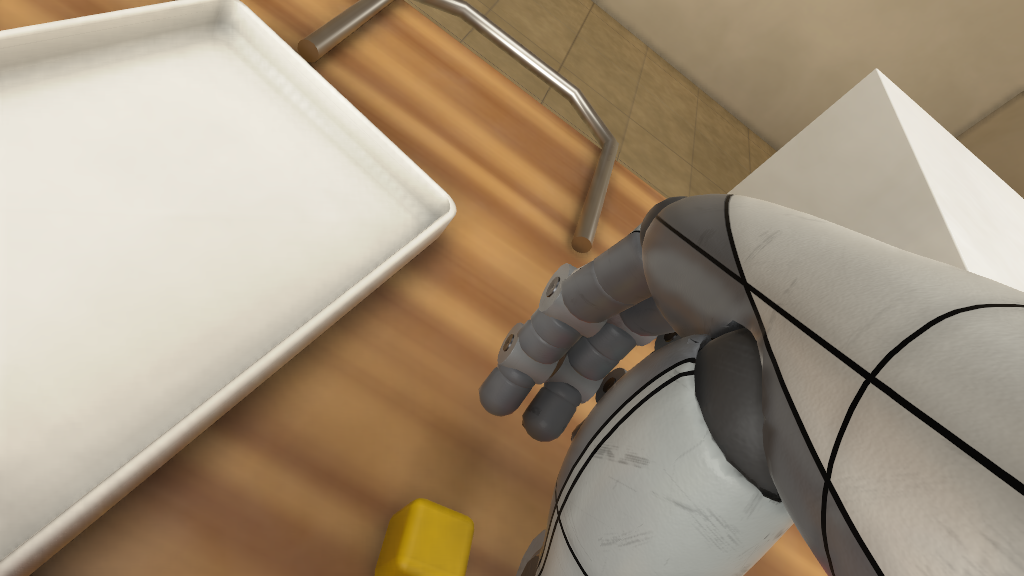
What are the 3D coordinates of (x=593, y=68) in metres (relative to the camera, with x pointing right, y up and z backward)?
(0.329, 0.886, -2.452)

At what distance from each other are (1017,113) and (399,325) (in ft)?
10.85

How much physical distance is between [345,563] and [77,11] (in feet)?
0.83

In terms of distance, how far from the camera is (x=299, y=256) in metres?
0.25

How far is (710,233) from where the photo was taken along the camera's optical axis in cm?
10.7

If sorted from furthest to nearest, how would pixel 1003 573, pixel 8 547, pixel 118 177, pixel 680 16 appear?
pixel 680 16
pixel 118 177
pixel 8 547
pixel 1003 573

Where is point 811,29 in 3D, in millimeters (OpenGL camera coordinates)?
(1333, 1151, -2704)

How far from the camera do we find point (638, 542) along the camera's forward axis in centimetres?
8.6

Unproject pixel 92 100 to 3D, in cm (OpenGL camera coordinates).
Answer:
(-16.2, 7.2, -23.4)

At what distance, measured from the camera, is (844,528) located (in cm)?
6.1

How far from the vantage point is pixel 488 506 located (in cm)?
23.4

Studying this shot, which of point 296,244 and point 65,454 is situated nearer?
point 65,454

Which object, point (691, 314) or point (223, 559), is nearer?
point (691, 314)

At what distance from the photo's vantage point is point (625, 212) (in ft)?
1.35

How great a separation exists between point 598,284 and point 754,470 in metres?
0.09

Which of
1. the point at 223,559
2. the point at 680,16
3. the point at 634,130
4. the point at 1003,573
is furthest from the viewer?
the point at 680,16

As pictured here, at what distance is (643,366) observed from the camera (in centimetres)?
9.3

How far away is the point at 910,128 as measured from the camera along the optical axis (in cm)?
74.3

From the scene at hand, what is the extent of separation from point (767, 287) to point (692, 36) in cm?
311.5

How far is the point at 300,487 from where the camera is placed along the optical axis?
201 millimetres

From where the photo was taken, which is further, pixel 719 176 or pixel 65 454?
pixel 719 176

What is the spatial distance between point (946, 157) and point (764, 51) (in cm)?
233.2

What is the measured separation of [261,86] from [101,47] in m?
0.06
